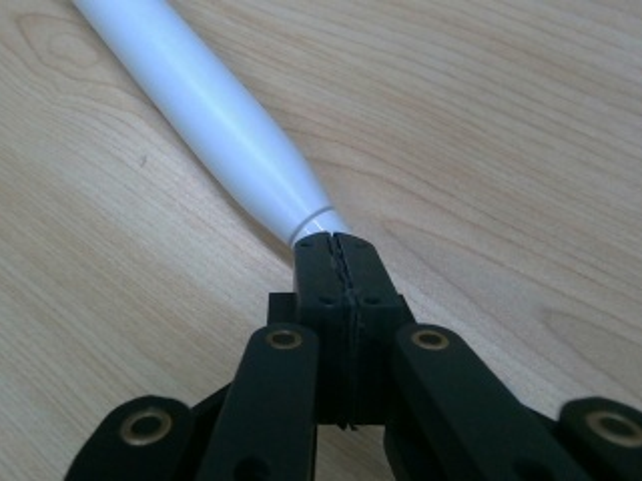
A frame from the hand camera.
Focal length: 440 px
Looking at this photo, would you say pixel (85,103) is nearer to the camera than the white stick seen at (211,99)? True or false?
False.
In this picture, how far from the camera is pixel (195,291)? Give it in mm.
127
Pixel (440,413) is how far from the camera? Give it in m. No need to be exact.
0.06
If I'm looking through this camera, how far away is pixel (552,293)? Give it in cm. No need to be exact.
12
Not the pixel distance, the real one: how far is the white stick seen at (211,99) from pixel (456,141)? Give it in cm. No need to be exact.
8
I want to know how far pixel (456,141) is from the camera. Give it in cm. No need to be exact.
14
